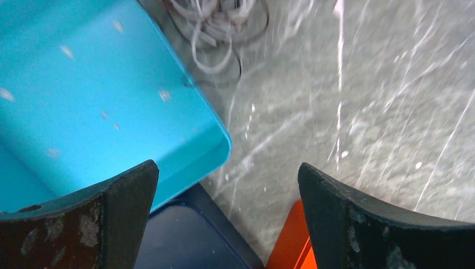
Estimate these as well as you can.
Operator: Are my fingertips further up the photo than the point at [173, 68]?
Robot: No.
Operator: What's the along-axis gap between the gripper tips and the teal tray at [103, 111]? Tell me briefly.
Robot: Close to 83 millimetres.
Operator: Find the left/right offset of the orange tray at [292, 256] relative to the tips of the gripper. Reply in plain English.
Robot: 69 millimetres right to line up with the orange tray at [292, 256].
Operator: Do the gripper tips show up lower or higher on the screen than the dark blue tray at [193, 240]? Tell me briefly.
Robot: The gripper tips are higher in the shot.
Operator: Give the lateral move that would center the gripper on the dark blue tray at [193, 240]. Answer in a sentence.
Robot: I'd say 34 millimetres left.
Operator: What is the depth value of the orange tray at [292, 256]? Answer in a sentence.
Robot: The depth is 270 millimetres.
